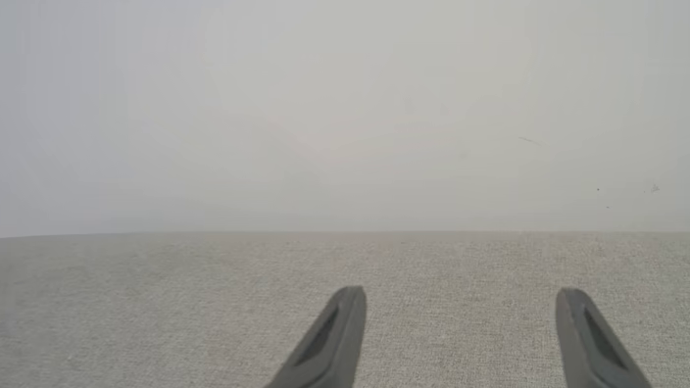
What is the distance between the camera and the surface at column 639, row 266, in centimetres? roughly 30.3 centimetres
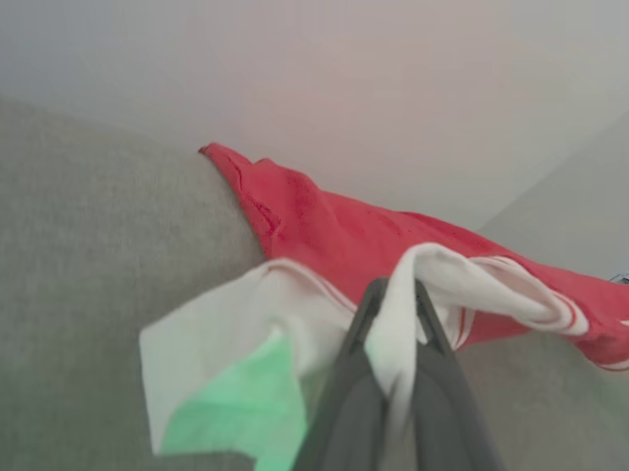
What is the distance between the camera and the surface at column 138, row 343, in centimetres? roughly 18.2 centimetres
